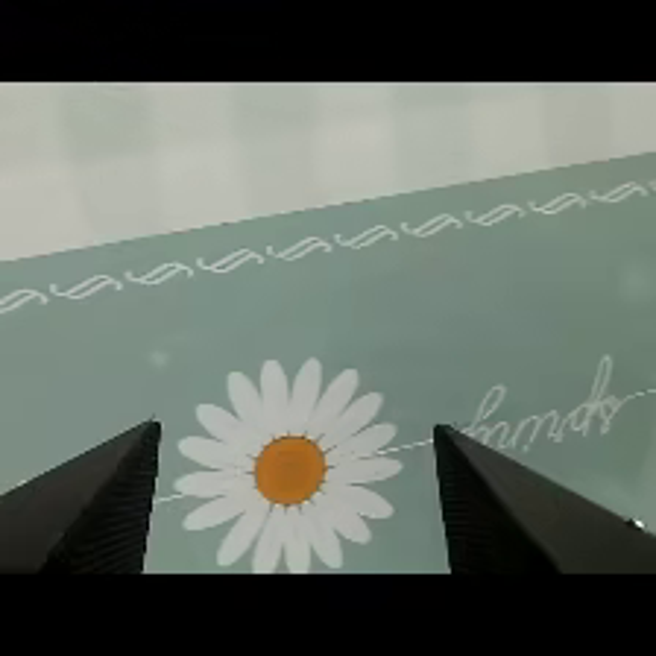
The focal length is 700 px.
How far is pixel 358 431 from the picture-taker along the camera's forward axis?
37.4cm

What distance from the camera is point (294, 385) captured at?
14.29 inches

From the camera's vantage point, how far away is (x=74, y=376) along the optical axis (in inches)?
13.45

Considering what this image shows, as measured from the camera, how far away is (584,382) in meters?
0.396

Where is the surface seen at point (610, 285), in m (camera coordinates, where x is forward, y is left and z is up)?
(0.388, -0.168, 0.030)

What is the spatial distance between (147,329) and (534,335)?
0.206m

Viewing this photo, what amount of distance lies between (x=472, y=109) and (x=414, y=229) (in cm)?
6.7

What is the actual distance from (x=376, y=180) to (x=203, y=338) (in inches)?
4.61

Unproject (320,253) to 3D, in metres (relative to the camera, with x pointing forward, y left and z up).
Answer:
(0.354, -0.008, 0.043)

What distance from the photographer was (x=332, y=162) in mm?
347

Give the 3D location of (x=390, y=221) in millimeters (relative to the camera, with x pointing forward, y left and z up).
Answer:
(358, -43, 60)

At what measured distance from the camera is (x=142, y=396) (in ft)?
1.146

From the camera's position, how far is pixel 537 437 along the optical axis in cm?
39.5

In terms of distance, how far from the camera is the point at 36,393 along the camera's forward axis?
33.9 centimetres

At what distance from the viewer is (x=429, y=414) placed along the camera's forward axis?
14.97 inches

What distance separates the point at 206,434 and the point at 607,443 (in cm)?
23.0

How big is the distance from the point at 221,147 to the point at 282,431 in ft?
0.478

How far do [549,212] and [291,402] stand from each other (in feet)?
0.557
